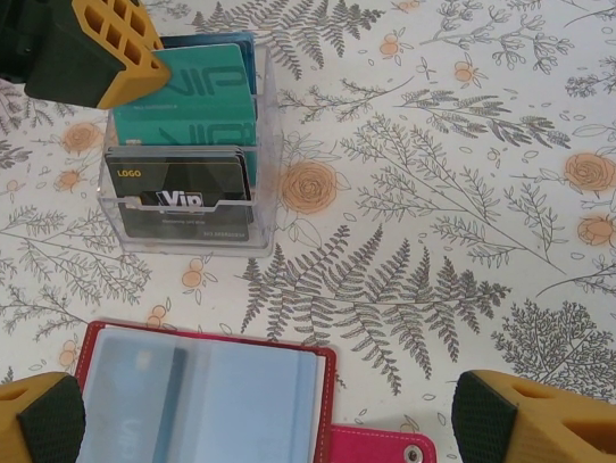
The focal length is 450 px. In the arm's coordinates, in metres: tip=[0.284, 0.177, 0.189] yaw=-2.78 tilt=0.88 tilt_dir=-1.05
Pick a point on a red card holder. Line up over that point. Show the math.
Red card holder: pixel (394, 454)
Spot straight below the gripper: (325, 412)
Gap right in the image ≈ 0.034 m
Gap up in the image ≈ -0.020 m
Image right, in the arm's axes = (cos(yaw), sin(yaw)) = (cos(-2.78), sin(-2.78)) = (-0.935, -0.354)
Image up, in the arm's axes = (-sin(yaw), cos(yaw)) = (0.354, -0.935)
Move = gap right · image right + gap up · image up = 0.034 · (-0.935, -0.354) + (-0.020) · (0.354, -0.935) = (-0.039, 0.007) m
New position = tip + move = (0.284, 0.177) + (-0.039, 0.007) = (0.245, 0.184) m
Length of the move = √((-0.039)² + 0.007²) = 0.040 m
Already lined up (within 0.02 m)? 0.040 ≥ 0.02, so no
